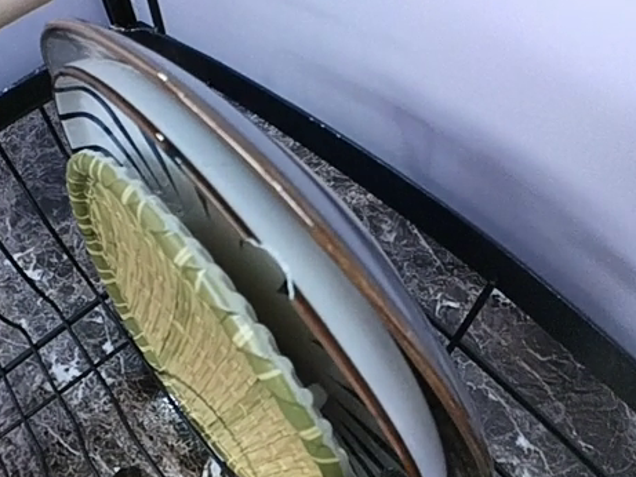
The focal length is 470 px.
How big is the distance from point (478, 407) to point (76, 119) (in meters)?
0.241

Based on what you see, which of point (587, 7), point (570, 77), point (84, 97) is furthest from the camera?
point (570, 77)

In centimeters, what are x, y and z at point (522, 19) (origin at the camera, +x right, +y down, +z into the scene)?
(10.4, -10.8, 20.5)

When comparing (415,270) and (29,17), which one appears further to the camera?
(29,17)

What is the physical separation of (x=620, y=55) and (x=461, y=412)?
185 millimetres

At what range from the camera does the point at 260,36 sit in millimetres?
385

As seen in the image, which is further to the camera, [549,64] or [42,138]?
[42,138]

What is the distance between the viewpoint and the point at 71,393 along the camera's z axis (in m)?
0.247

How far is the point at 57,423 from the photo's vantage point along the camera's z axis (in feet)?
0.774

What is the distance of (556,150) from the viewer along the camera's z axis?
236mm

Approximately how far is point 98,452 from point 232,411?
0.098 meters

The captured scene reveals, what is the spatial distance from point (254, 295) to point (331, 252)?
0.080 feet

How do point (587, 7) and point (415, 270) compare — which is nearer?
point (587, 7)

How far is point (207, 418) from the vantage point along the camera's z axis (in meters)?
0.225

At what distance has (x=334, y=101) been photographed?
0.362 m

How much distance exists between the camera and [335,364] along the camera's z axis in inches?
3.28

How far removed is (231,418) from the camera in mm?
206

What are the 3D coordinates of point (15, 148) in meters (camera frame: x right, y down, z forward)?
(-0.292, -0.092, 0.390)

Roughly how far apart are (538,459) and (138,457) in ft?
0.721

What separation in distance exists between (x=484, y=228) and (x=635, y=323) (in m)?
0.120

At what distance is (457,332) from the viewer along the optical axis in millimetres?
267

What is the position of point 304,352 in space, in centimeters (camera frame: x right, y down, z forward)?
(-0.2, 2.2, 9.0)

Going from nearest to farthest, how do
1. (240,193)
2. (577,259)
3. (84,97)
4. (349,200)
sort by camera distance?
(240,193) < (84,97) < (577,259) < (349,200)
